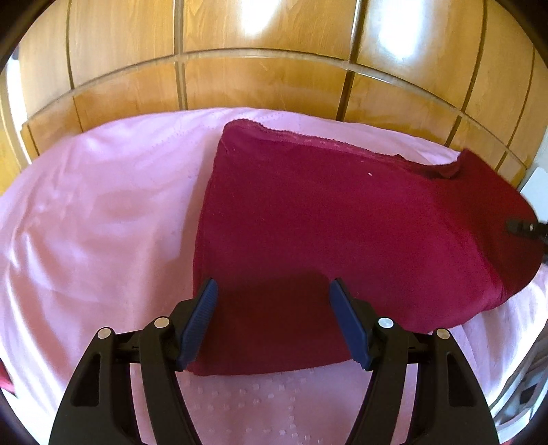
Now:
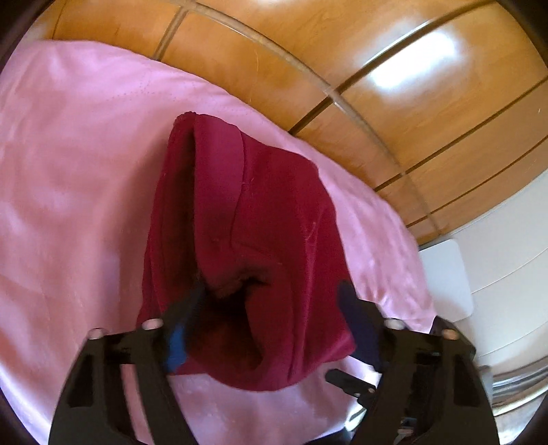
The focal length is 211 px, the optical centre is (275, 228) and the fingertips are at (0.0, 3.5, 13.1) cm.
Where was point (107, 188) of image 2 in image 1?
[160, 208]
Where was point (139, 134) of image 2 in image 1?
[184, 162]
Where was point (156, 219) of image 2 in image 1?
[202, 221]
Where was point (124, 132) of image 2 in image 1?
[169, 166]
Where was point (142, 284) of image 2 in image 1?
[192, 281]
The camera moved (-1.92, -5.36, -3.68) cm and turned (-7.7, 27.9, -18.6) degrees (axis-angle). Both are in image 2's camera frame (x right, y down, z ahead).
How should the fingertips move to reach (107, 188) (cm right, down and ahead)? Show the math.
Same point in image 1: (160, 208)
Lens distortion: too large to triangulate
Depth by eye ≈ 15.0 cm
Right of the camera ≈ -15.9 cm
Down from the camera ≈ -3.8 cm
Offset = (right, down, depth) - fingertips = (-15.9, -3.8, 15.0) - (0.0, 3.5, 13.1) = (-15.9, -7.3, 1.9) cm
Is that point where the fingertips would close? no
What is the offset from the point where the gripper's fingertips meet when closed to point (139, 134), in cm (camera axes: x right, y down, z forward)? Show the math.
Same point in image 1: (184, 162)
Lens distortion: too large to triangulate
Depth by eye ≈ 19.2 cm
Right of the camera ≈ -16.0 cm
Down from the camera ≈ -11.1 cm
Offset = (right, down, depth) - fingertips = (-16.0, -11.1, 19.2) - (0.0, 3.5, 13.1) = (-16.0, -14.6, 6.1) cm
Is that point where the fingertips would close? no
